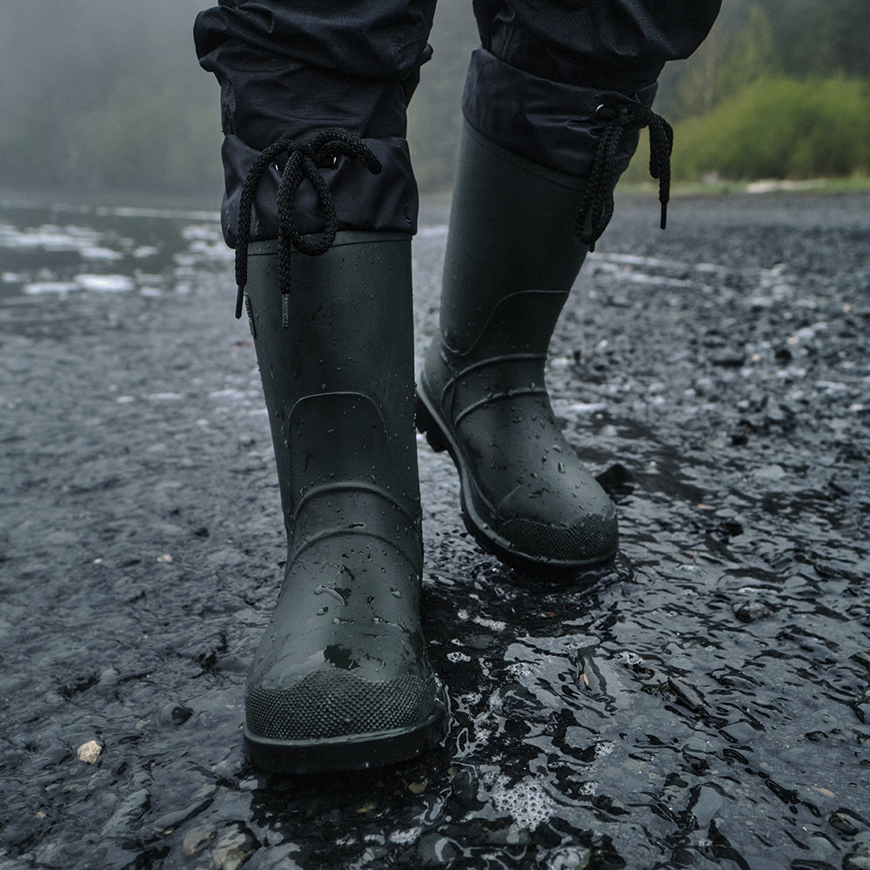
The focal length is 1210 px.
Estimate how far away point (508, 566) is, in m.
0.96
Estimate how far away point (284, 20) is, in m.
0.76
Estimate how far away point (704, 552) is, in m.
0.99
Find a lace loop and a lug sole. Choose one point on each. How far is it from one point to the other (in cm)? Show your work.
Lace loop: pixel (286, 200), depth ≈ 77.2 cm
Lug sole: pixel (349, 747), depth ≈ 71.1 cm
Difference in the image plane ≈ 33.7 cm
Depth difference = 77.2 - 71.1 = 6.1 cm
Distance = √(difference in the image plane² + depth difference²) = √(33.7² + 6.1²) = 34.2 cm
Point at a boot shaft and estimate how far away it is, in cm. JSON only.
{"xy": [338, 368], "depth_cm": 81.6}
